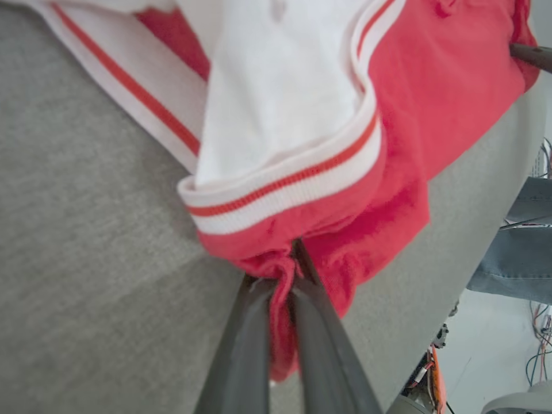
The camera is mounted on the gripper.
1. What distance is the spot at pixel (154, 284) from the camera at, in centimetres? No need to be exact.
about 9 centimetres
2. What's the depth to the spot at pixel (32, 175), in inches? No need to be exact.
about 3 inches
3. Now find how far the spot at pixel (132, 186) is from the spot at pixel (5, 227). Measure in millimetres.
about 32 millimetres
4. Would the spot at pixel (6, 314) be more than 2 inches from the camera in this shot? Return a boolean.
true
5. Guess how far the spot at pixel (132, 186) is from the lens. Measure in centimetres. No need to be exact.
about 9 centimetres
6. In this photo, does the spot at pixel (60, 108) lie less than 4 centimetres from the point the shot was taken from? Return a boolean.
false
